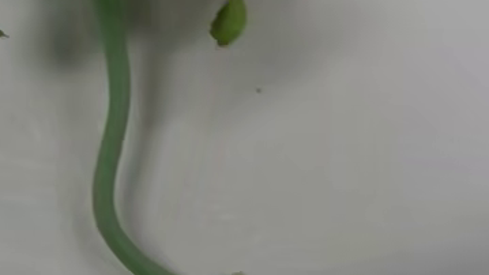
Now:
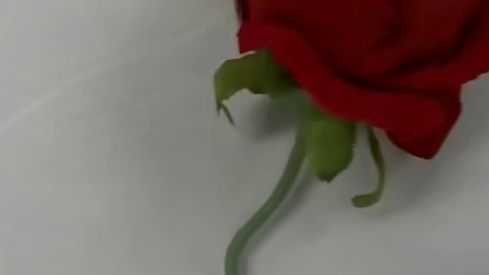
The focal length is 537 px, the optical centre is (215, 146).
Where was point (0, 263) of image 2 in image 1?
out of view
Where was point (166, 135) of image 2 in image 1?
out of view
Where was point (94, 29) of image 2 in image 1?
out of view
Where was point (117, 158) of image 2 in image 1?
out of view
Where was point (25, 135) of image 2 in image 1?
out of view
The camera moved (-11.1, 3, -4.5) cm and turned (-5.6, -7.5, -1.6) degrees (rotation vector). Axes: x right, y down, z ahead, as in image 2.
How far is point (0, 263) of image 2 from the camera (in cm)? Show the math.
Match in image 1: out of view, so can't triangulate
Depth: about 17.9 cm
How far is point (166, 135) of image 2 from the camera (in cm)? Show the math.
Match in image 1: out of view, so can't triangulate
Depth: about 17.3 cm
